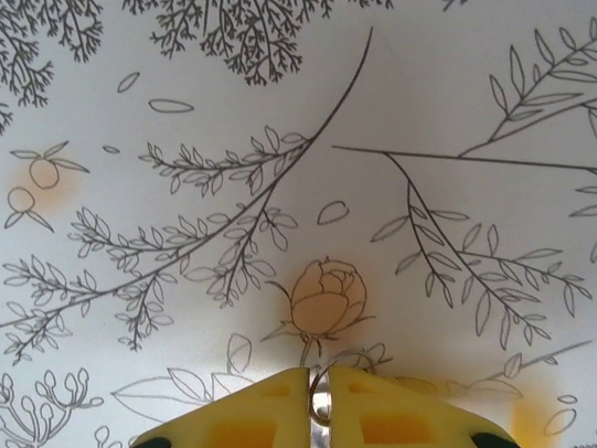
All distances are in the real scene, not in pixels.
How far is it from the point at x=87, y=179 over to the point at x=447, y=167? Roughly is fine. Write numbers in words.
Three inches.
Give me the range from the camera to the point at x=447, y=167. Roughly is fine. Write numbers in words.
Three inches.
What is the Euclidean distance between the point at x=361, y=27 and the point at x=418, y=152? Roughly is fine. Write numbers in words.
One inch.
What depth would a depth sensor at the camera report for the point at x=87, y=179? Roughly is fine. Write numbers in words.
Four inches.
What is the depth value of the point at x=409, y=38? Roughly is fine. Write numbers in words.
Three inches.
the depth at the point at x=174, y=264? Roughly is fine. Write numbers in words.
Four inches.
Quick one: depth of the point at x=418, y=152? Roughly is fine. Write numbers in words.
Three inches.
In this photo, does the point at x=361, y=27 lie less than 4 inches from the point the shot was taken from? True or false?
True.
